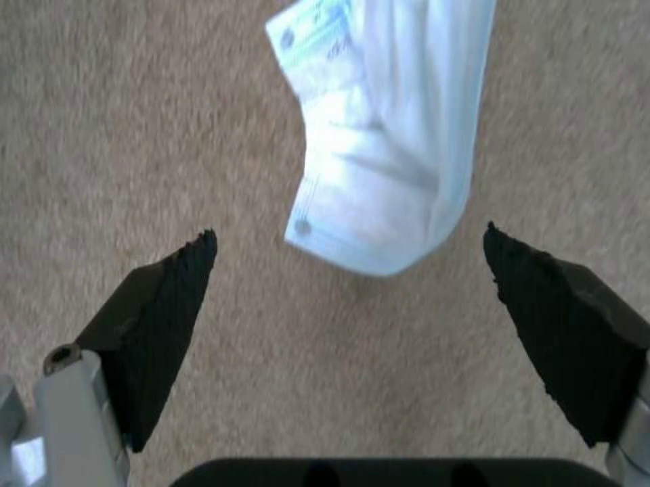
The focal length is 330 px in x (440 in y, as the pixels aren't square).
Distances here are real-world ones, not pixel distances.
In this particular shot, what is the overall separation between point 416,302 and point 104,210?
175mm

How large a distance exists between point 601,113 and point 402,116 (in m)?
0.096

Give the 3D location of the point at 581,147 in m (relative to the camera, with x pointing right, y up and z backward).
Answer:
(0.123, 0.035, -0.158)

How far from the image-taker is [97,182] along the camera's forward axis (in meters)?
0.183

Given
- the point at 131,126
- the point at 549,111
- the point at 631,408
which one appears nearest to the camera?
the point at 631,408

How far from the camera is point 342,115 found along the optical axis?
0.164 meters

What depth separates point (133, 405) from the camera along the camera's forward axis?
0.247 feet

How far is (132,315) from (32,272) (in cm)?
16.7

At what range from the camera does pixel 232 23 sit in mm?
170

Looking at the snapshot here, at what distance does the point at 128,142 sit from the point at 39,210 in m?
0.063

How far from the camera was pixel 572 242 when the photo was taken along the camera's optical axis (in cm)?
16.1

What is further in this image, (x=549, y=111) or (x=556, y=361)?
(x=549, y=111)

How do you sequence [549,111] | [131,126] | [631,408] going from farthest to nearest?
[131,126] > [549,111] > [631,408]

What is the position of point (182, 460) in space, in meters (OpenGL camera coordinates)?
(-0.084, -0.095, -0.192)

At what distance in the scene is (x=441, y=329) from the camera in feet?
0.559

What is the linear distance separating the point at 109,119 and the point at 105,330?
140mm

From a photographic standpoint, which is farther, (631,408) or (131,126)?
(131,126)

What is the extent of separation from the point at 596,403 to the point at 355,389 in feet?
0.376

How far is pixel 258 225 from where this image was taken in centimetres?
17.6

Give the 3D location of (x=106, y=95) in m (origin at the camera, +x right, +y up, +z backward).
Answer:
(-0.120, 0.062, -0.179)

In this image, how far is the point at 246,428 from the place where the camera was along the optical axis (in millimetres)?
185

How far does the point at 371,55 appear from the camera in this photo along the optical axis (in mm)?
156

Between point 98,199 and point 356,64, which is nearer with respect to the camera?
point 356,64
